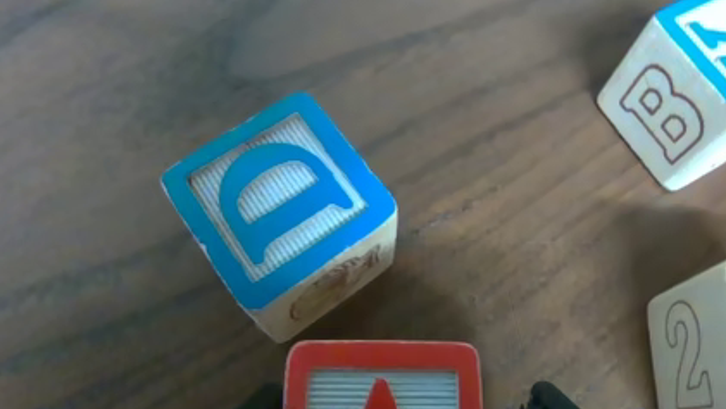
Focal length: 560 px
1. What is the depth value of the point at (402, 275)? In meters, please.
0.119 meters
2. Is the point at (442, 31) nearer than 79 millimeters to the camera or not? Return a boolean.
False
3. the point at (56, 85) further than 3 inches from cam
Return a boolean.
True
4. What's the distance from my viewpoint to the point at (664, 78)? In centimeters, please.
11.2 centimeters
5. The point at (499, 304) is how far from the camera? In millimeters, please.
117 millimeters
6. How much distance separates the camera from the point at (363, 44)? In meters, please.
0.143 meters
